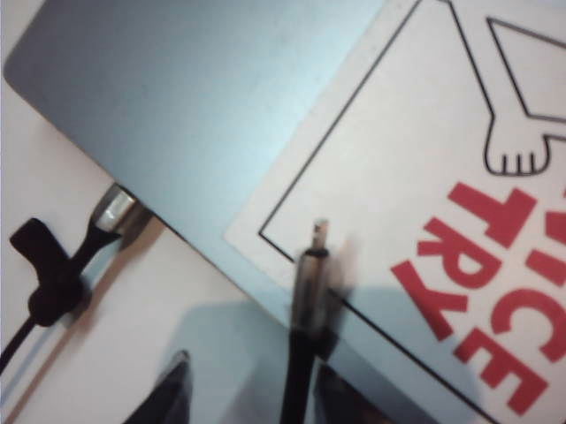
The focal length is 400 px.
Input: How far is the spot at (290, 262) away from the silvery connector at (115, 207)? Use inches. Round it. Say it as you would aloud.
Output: three inches
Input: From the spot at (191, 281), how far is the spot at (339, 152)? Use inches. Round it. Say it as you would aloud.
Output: three inches
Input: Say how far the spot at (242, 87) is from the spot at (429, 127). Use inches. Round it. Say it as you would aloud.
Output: two inches
